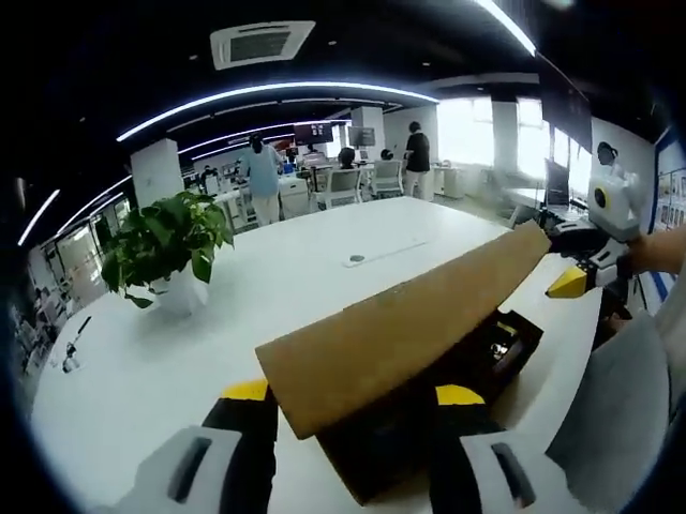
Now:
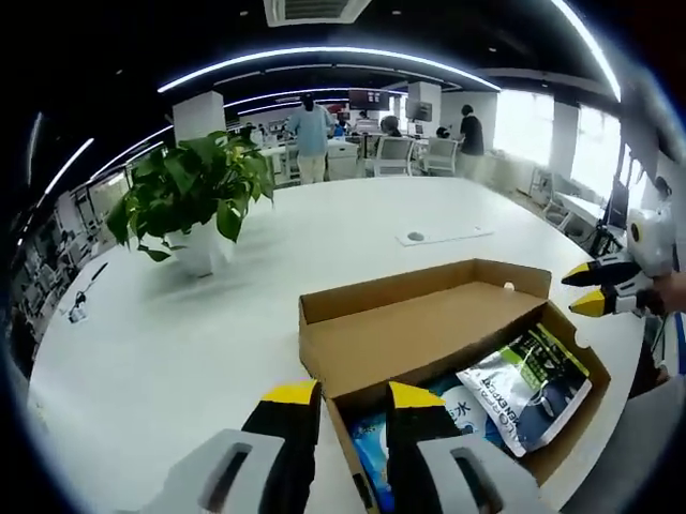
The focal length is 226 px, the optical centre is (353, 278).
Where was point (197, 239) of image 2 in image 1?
[176, 285]
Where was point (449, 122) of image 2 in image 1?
[394, 142]
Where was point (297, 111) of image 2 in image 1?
[247, 153]
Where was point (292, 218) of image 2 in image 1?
[252, 259]
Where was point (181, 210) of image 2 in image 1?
[164, 259]
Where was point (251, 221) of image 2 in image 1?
[218, 265]
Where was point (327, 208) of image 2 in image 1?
[281, 246]
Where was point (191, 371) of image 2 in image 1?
[186, 391]
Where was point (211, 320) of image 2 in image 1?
[197, 350]
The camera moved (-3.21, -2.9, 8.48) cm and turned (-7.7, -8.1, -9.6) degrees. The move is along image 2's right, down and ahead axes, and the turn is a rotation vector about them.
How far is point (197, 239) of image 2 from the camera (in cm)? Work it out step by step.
In image 1: (176, 285)
Lens distortion: too large to triangulate
Depth by eye ≈ 35.4 cm
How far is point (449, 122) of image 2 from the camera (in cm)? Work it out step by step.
In image 1: (394, 142)
Lens distortion: too large to triangulate
Depth by eye ≈ 441.6 cm
